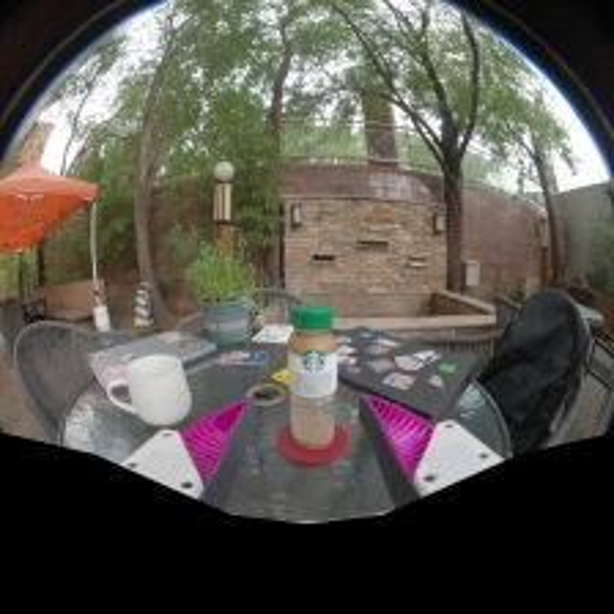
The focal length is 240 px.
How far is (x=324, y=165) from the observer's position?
3.12m

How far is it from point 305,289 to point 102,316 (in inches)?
115.39

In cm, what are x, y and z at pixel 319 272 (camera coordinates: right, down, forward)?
(17.3, -46.7, 336.3)

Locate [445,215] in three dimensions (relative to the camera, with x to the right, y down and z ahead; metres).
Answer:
(2.223, -1.457, 3.190)

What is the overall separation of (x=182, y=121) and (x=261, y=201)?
6.955ft

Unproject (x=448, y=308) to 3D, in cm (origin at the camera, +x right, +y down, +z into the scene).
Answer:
(199.9, 3.5, 298.6)

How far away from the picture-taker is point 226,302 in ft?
1.85

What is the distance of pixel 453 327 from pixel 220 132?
350.1 cm

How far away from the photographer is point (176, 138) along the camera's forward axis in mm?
2509

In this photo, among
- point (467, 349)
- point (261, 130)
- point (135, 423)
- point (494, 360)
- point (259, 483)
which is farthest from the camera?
point (261, 130)

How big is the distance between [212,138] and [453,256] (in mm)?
3962

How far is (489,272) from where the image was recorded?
3580mm

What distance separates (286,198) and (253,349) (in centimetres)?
299.5

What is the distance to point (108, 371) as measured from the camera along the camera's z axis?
0.34 m

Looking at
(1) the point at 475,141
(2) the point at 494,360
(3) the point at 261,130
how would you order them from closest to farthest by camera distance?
(2) the point at 494,360, (3) the point at 261,130, (1) the point at 475,141

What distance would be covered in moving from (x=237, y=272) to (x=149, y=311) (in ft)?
9.34

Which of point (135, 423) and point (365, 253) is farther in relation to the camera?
point (365, 253)

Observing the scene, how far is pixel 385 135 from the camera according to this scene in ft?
9.89

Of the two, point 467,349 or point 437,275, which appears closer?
point 467,349

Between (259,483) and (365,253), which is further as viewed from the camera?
(365,253)

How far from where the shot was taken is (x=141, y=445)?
0.688 ft

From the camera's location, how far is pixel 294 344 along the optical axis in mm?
225

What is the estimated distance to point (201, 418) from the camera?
296 mm
